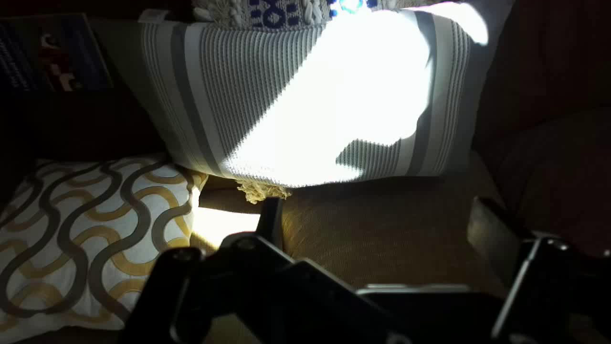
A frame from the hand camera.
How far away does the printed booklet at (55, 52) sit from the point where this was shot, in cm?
Its depth is about 73.1 centimeters.
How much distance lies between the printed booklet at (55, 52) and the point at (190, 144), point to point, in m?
That's roughly 0.380 meters.
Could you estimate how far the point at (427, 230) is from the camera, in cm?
Roughly 73.8 centimeters from the viewpoint.
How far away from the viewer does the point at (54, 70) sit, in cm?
That's 75.3 centimeters.
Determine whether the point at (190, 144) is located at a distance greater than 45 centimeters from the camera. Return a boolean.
True
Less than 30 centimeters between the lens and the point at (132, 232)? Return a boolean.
False
